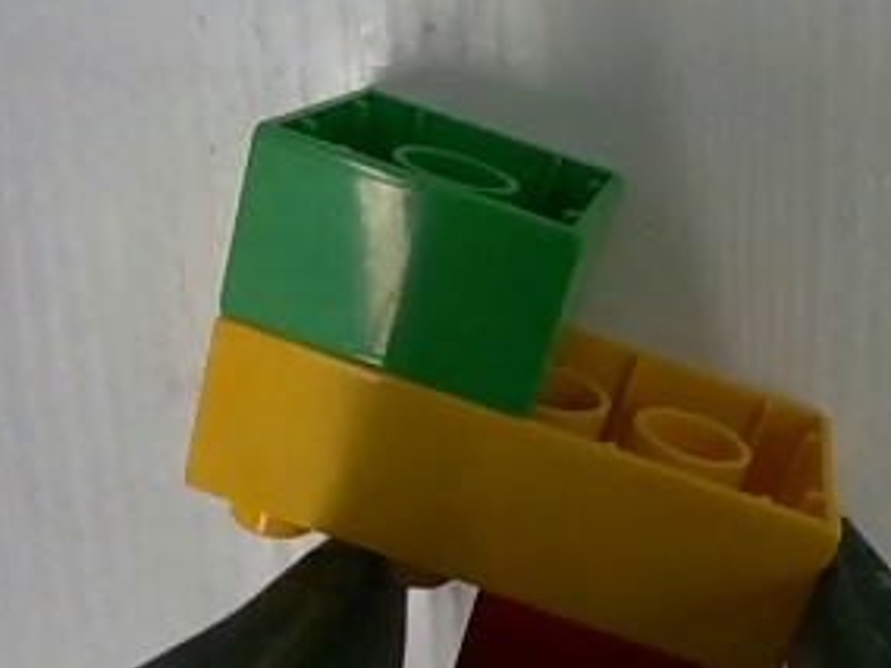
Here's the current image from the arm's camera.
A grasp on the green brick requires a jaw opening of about 31 mm.
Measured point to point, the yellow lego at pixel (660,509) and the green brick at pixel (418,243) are 33 mm apart.
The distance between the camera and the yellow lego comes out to 117 mm.
